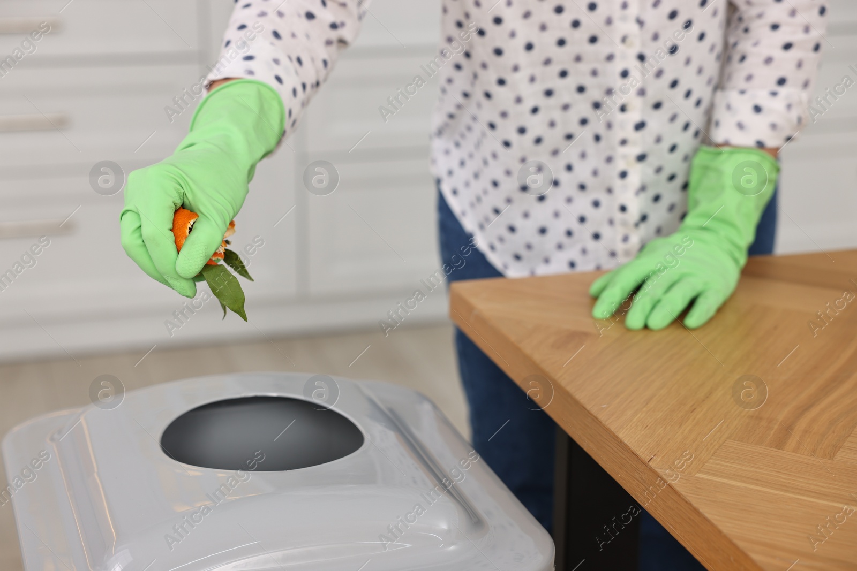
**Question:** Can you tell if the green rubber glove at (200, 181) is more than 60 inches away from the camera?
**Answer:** No

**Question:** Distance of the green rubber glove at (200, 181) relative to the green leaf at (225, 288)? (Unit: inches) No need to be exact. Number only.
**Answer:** 5

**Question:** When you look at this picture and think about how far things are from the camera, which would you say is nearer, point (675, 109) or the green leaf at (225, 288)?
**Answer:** green leaf at (225, 288)

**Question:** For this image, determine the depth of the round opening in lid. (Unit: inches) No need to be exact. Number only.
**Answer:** 45

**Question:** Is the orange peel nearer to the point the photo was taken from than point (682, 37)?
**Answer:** Yes

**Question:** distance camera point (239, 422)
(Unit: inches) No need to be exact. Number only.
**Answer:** 46

